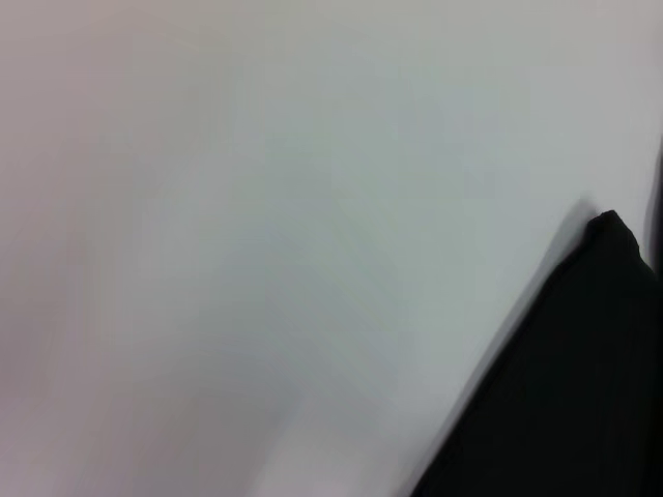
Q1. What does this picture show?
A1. It shows a plain, pale surface with a dark, pointed shape, possibly fabric or part of the gripper, at the lower right.

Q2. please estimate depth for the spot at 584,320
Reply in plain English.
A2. Around 9.6 in.

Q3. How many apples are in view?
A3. There are no apples in view.

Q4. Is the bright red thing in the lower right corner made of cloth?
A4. It's black, not red.

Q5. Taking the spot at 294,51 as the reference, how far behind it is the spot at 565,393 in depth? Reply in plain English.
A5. By about 1.3 in.

